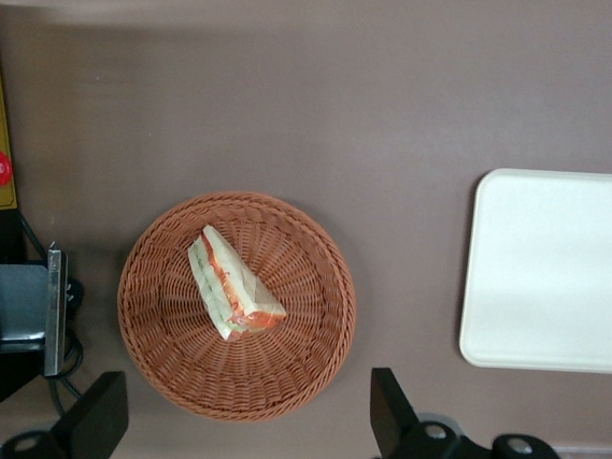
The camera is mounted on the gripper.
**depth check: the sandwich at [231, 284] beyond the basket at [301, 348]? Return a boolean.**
False

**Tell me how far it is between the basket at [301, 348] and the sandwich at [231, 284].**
15.9 cm.

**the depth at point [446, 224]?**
55.1 cm.

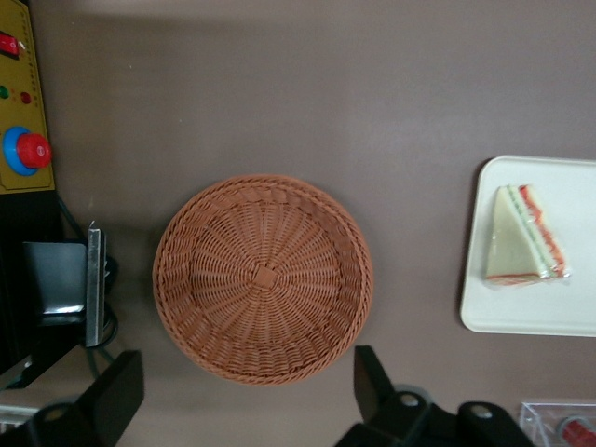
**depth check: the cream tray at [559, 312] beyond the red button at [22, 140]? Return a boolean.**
True

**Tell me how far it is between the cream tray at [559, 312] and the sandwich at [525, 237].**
16.3 cm.

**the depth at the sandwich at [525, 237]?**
49.2 cm.

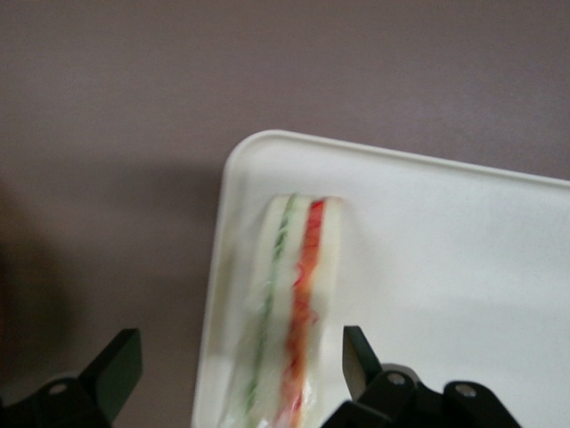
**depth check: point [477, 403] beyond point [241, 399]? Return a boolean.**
False

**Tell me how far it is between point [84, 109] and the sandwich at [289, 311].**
21.1 cm.

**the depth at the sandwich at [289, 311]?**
20.7 cm.

